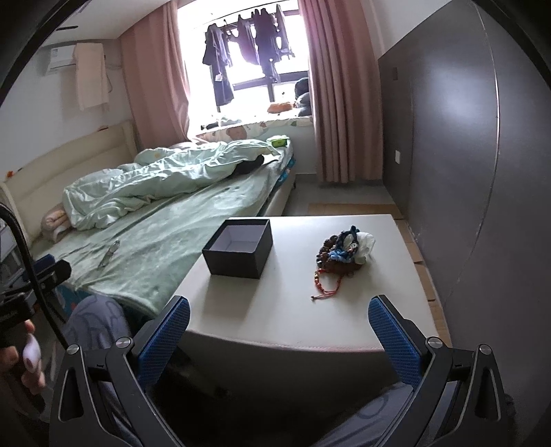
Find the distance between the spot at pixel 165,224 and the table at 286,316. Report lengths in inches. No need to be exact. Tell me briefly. The distance is about 20 inches.
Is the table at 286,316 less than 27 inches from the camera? Yes.
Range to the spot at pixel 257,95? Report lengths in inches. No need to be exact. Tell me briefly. It's 91 inches away.
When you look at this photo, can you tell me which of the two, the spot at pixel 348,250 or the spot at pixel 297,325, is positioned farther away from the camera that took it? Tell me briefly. The spot at pixel 348,250 is deeper.
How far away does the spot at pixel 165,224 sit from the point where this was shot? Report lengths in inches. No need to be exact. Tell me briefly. Approximately 24 inches.
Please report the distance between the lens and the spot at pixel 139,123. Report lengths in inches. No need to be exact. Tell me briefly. I'd say 69 inches.
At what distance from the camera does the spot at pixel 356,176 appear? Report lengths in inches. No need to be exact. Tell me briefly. About 67 inches from the camera.
